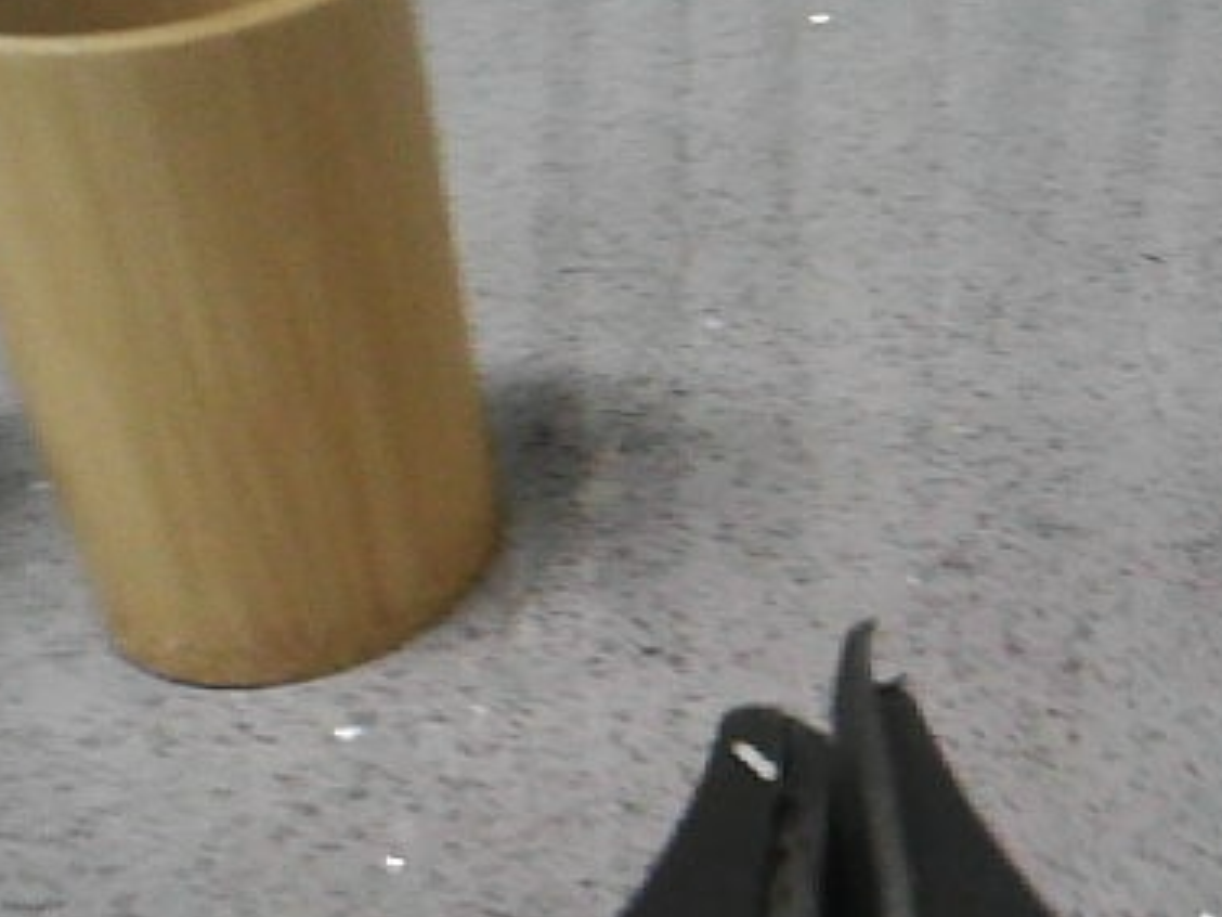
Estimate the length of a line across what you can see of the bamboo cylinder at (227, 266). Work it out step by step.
Physical size ≈ 7.6 cm
Endpoints: (4, 347), (439, 191)
Apparent size = √((439 - 4)² + (347 - 191)²) = 462 px
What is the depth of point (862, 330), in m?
0.397
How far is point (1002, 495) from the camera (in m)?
0.341
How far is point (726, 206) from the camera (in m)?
0.456
